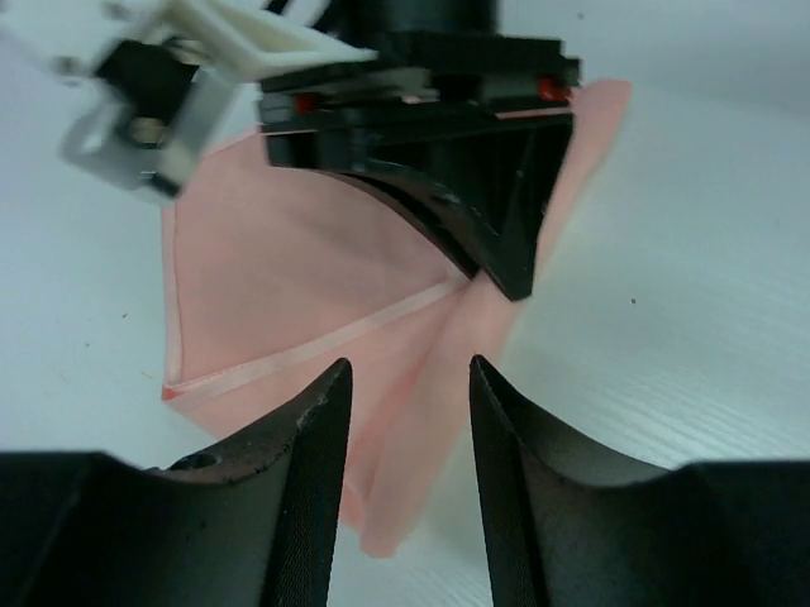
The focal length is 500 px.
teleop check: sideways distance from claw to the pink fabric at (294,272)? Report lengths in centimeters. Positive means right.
-6.5

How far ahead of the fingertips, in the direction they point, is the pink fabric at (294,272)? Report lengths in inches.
4.5

